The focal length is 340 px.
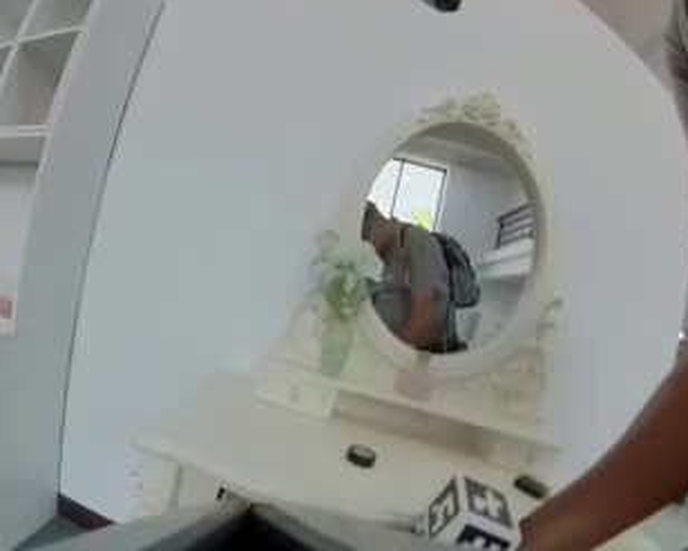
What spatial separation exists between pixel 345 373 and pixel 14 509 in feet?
3.389

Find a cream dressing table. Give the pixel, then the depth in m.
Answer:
(278, 449), 0.458 m

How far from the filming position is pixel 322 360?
0.650 m

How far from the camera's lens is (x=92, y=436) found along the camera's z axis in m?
0.680

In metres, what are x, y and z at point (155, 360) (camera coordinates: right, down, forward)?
(-0.447, 0.197, 0.697)

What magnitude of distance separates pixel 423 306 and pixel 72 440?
1019mm

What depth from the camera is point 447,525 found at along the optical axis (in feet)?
0.833

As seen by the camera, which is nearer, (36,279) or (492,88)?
(36,279)

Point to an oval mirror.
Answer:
(459, 262)

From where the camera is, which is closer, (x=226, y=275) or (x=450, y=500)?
(x=450, y=500)

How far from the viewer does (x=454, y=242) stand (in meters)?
0.761

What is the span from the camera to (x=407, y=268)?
74.4cm

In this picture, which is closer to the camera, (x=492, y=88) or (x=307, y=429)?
(x=307, y=429)

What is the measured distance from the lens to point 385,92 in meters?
0.756

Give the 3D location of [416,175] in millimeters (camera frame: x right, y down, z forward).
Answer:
(162, -220, 768)

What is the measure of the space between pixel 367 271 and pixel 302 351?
20.8cm

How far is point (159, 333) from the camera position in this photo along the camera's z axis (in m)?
0.702

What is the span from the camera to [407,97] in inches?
30.27

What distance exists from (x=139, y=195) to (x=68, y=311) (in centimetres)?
37.2
